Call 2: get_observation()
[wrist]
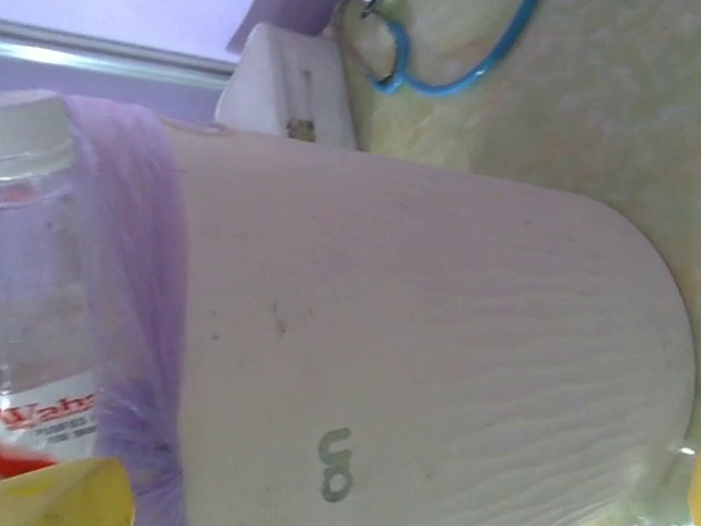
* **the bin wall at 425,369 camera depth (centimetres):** 19.2
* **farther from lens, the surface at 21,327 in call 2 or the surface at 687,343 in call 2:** surface at 687,343 in call 2
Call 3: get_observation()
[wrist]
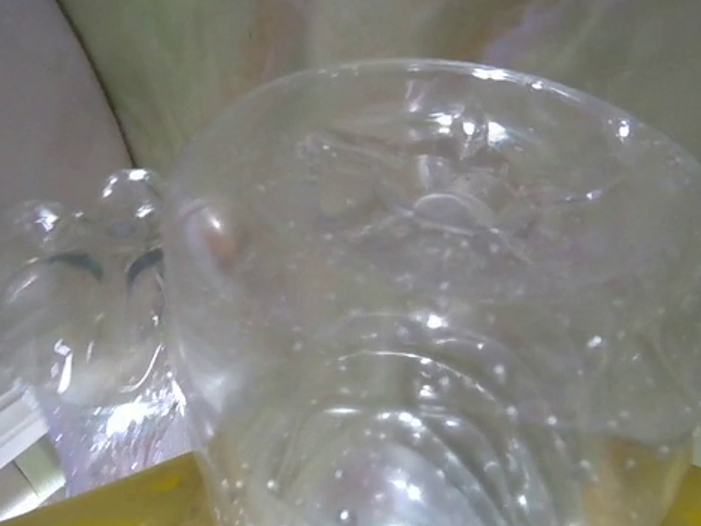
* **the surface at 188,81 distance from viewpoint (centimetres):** 14.8
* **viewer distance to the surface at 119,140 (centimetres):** 18.0
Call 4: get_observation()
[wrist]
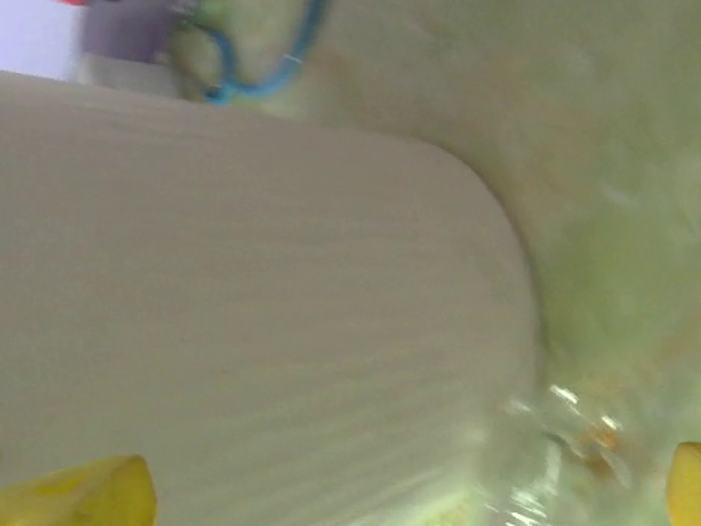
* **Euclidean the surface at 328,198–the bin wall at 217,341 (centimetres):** 7.4
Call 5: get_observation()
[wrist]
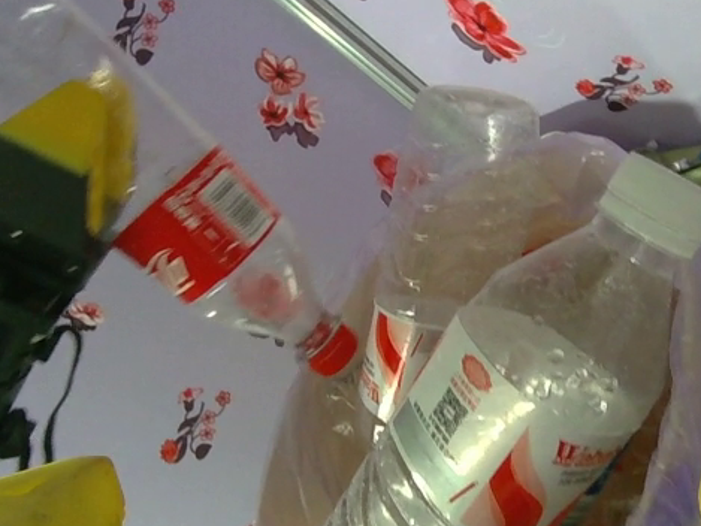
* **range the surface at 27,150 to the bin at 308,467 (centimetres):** 21.2
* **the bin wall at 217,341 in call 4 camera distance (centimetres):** 17.6
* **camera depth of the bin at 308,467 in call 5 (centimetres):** 33.1
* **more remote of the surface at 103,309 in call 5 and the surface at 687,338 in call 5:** surface at 103,309 in call 5
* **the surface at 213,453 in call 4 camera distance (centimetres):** 17.1
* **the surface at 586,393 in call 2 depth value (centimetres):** 24.1
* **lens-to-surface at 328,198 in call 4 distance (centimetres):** 22.4
